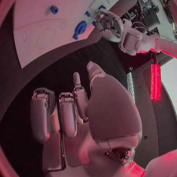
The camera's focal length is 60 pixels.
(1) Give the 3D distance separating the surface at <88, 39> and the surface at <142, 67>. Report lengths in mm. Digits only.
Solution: 2818
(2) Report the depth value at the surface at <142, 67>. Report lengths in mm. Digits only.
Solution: 1901
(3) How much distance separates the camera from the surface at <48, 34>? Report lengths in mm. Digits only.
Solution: 126
